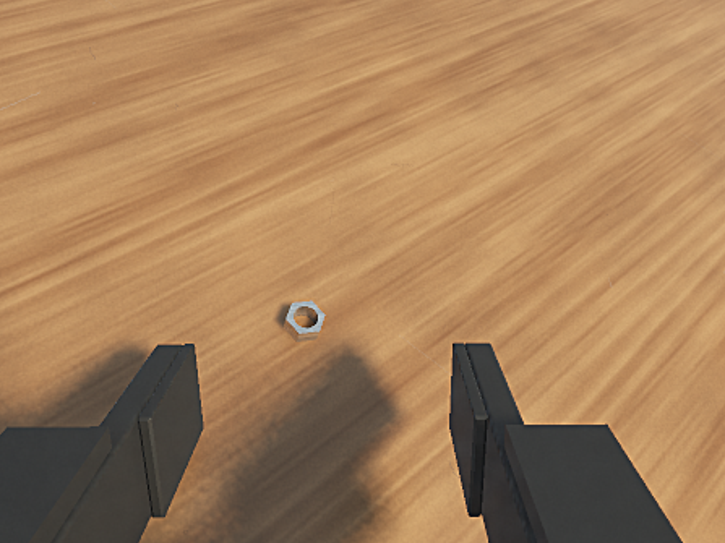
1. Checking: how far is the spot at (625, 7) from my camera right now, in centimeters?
33.1cm
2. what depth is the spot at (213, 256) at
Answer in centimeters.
18.2cm
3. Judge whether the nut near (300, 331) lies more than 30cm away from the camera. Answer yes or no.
no
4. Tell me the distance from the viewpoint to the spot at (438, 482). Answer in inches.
6.3in
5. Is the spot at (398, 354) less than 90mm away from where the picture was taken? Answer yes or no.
no
